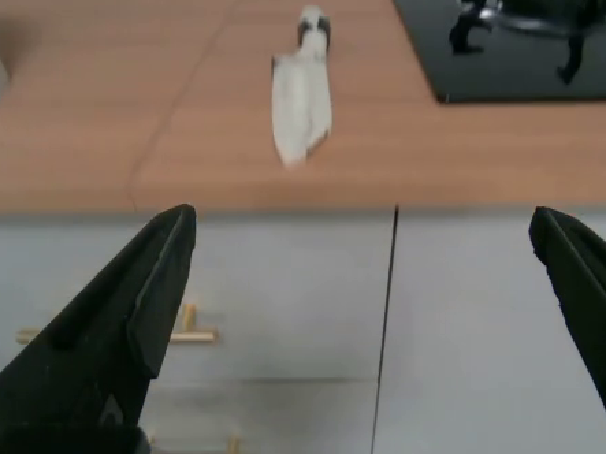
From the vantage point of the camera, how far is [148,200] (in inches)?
11.39

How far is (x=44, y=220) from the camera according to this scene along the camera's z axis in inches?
12.37

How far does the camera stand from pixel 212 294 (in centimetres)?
35.8

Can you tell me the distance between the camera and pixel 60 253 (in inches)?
13.31

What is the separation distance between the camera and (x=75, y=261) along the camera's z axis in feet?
1.13

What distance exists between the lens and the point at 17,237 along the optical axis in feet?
1.07

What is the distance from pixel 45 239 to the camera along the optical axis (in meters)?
0.33

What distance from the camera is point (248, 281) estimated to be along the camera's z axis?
0.34 metres

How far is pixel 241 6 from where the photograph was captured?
1.388ft
